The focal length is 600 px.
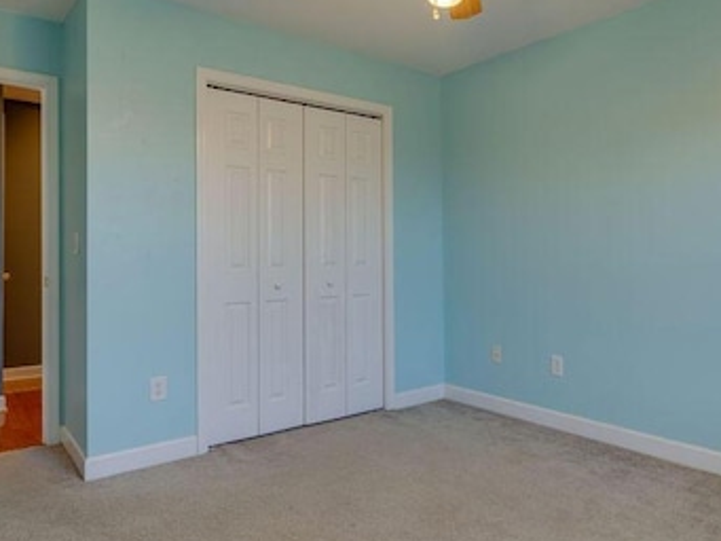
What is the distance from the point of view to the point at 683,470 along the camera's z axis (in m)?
2.92

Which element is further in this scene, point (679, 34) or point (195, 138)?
point (195, 138)

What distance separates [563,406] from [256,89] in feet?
8.87

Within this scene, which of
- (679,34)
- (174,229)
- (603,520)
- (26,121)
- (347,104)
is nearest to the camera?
(603,520)

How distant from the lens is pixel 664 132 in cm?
302

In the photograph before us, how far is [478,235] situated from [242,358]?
5.88ft

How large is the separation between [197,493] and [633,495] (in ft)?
6.61

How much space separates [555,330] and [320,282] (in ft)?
5.10

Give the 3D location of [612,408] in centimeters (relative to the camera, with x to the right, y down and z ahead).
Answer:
(146, 80, 336)

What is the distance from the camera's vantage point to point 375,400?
14.1 feet

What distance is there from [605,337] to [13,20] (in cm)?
379

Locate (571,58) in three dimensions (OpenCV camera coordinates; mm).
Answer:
(1304, -1307, 3501)

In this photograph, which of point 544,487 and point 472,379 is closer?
point 544,487

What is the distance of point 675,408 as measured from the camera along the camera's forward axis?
3036mm

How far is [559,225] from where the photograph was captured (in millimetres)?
3632

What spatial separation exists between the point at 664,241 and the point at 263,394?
2.51 metres

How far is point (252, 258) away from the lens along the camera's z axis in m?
3.77

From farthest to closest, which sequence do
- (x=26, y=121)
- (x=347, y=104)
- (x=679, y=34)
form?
(x=26, y=121)
(x=347, y=104)
(x=679, y=34)

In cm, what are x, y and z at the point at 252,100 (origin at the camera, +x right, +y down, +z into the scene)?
(-63, -104, 373)

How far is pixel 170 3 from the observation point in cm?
336

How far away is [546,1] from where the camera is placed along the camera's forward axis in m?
3.08

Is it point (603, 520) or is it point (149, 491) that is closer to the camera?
point (603, 520)

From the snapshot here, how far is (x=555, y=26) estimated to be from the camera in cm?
344
